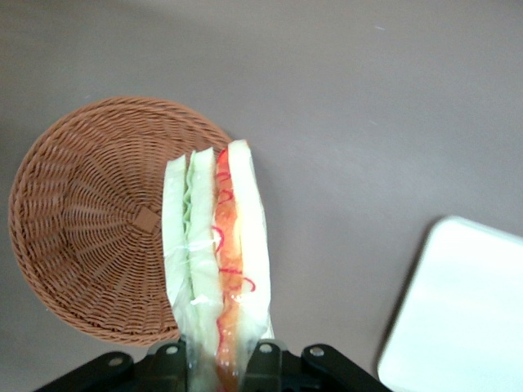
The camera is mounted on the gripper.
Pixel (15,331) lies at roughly 43 cm from the camera.
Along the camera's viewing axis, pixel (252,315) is 14 cm out.
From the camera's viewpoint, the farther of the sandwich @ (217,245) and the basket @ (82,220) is the basket.
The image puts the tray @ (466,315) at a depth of 45 cm.
